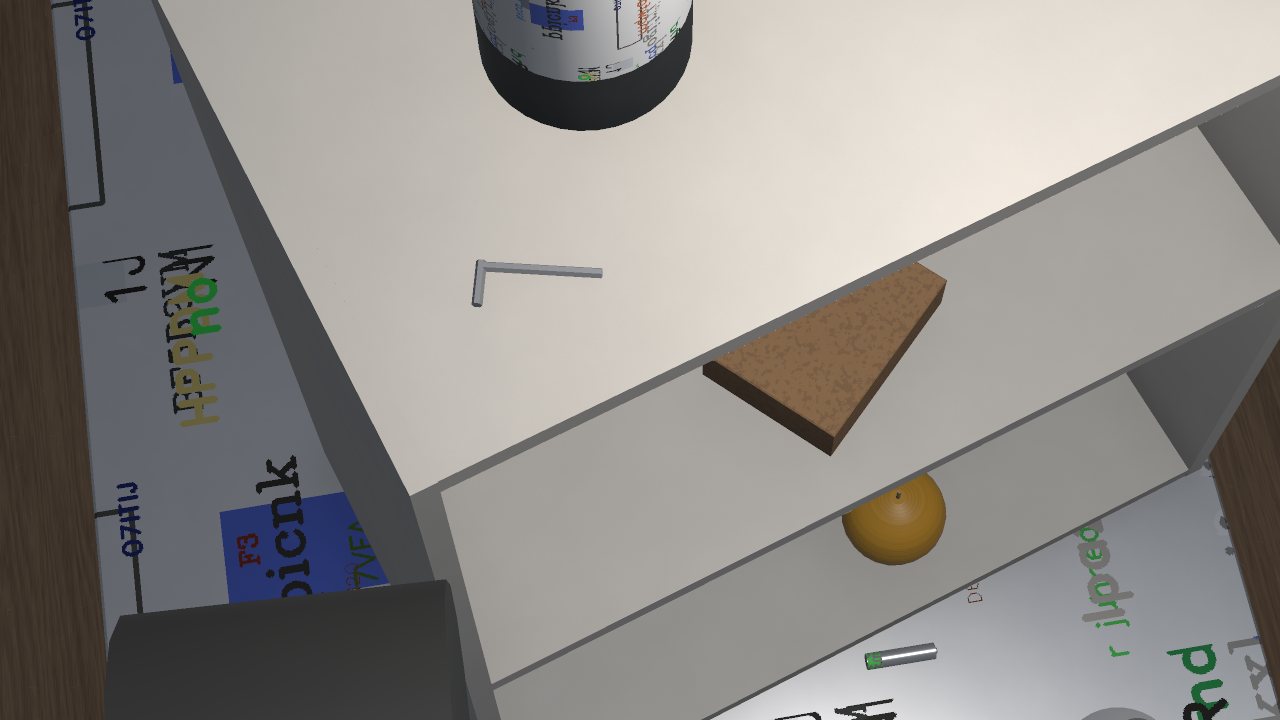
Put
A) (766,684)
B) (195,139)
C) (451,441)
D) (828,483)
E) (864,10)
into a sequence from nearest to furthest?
(451,441) → (864,10) → (828,483) → (766,684) → (195,139)

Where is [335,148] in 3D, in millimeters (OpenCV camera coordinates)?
(-123, -85, 943)

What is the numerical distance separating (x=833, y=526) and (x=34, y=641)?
1120mm

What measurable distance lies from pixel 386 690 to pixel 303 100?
11.50 inches

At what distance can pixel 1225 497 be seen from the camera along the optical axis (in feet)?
7.792

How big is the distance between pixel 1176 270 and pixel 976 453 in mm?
302

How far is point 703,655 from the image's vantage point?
146.4 cm

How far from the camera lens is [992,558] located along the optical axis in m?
1.486

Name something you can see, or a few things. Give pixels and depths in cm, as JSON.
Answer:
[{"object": "hex key", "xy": [524, 269], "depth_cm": 91.7}]

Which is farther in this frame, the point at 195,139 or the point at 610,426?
the point at 195,139

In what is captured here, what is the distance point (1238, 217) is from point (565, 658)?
49.8 cm

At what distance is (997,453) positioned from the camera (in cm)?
151.4

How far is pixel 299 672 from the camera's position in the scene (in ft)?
2.499

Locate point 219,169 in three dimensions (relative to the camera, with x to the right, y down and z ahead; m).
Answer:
(-0.203, -0.092, 1.132)

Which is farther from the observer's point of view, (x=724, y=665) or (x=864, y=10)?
(x=724, y=665)

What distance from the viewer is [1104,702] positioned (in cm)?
146.1

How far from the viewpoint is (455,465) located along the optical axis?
889mm

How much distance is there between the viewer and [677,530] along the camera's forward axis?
1.187 m
